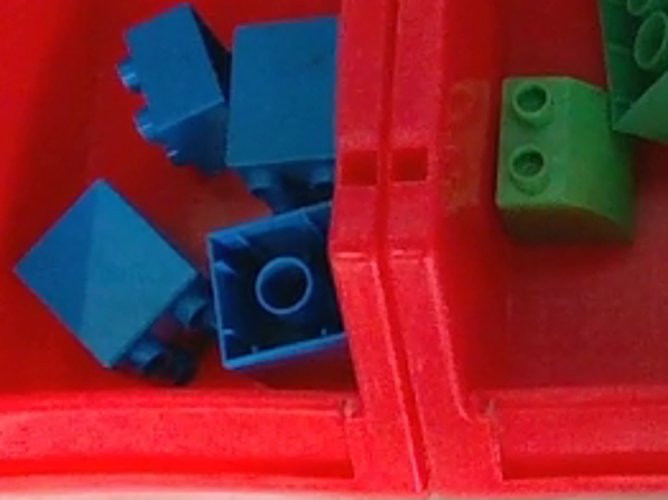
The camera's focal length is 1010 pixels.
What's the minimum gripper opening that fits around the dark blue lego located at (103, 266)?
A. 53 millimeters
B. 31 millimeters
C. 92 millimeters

B. 31 millimeters

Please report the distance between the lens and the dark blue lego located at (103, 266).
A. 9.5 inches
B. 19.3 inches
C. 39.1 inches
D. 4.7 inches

A. 9.5 inches

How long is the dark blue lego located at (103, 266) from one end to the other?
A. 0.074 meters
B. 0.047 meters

B. 0.047 meters

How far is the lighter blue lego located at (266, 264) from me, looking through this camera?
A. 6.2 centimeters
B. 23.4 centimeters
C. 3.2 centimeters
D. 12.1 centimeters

B. 23.4 centimeters

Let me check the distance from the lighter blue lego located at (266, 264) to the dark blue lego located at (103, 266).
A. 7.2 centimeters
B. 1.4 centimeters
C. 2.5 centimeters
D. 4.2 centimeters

D. 4.2 centimeters

